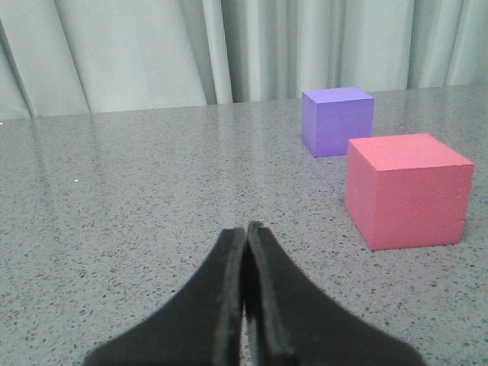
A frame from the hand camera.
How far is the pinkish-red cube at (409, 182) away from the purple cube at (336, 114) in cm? Approximately 16.6 cm
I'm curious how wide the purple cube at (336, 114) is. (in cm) Approximately 7.8 cm
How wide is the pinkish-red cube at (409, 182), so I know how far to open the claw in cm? Approximately 8.2 cm
